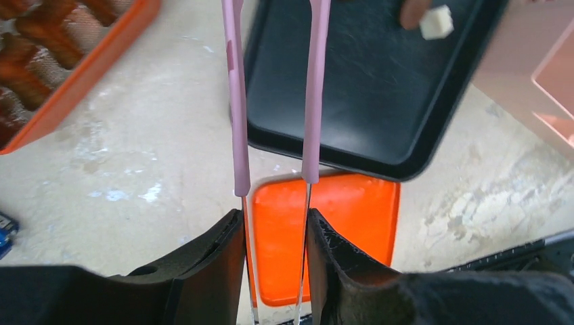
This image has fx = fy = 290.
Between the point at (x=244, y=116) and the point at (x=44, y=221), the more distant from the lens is the point at (x=44, y=221).
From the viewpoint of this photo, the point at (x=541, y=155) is 16.2 inches away.
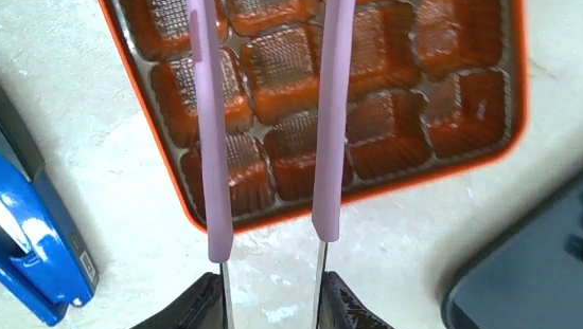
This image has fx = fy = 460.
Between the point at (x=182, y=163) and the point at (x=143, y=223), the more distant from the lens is the point at (x=143, y=223).
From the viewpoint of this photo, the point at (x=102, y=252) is 11.6 inches away.
